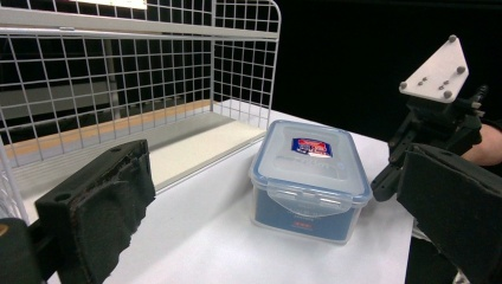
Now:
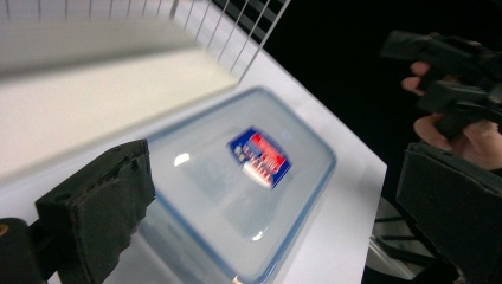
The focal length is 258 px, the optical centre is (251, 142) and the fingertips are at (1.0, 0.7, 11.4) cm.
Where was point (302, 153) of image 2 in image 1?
[329, 137]
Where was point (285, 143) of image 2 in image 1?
[317, 137]
